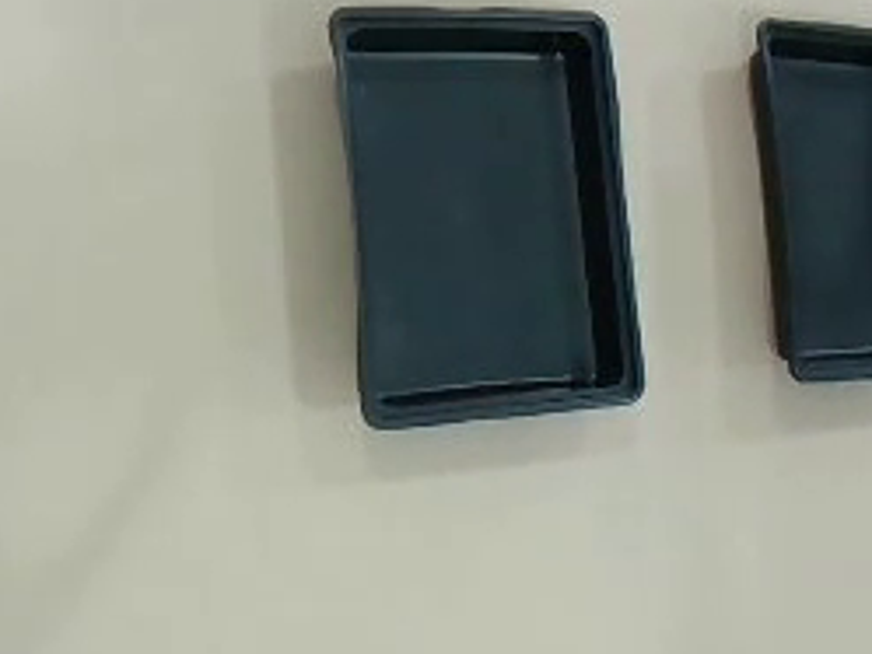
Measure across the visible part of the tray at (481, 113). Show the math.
Actual size ≈ 12.7 cm
Edge pixels: (356, 219), (621, 193)
Apparent size = √((621 - 356)² + (219 - 193)²) = 266 px
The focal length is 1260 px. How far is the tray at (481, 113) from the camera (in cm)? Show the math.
Depth = focal length × actual size / apparent size = 1260 × 12.7 / 266 = 60.2 cm
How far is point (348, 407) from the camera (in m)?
0.58
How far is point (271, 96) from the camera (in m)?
0.56
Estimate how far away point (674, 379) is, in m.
0.63
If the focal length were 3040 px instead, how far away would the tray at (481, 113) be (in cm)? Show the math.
Depth = focal length × actual size / apparent size = 3040 × 12.7 / 266 = 145.1 cm
